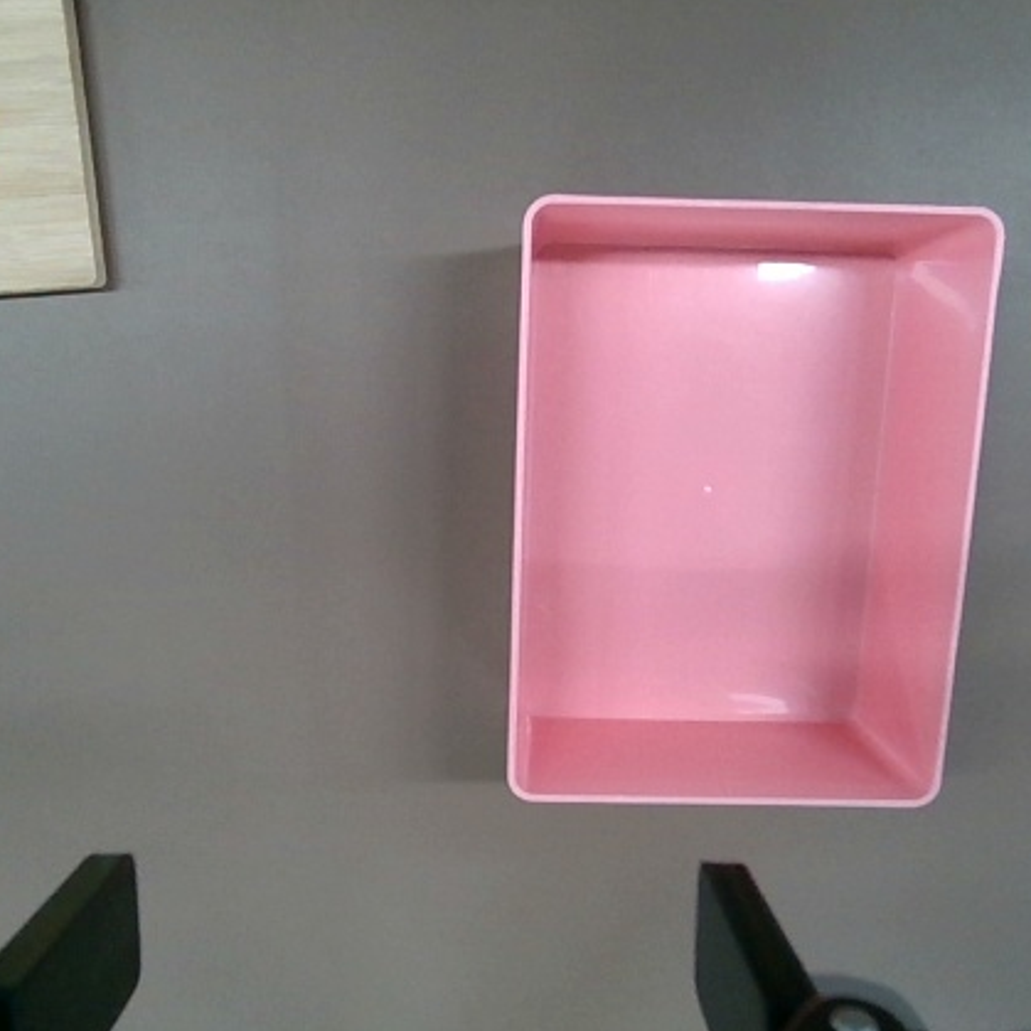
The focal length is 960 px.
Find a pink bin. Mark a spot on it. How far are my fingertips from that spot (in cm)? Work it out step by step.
Where the fingertips would meet: at (425, 879), depth ~ 16.4 cm
Pink bin: at (754, 375), depth ~ 58.2 cm
Ahead = object depth - fingertip depth = 58.2 - 16.4 = 41.8 cm
Right of the fingertips ~ 17.3 cm
Down from the fingertips ~ -15.6 cm
Distance = sqrt(ahead**2 + right**2 + down**2) = sqrt(41.8**2 + 17.3**2 + (-15.6)**2) = 47.9 cm
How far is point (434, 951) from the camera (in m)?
0.652
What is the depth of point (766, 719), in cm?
62.2
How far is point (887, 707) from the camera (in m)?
0.581
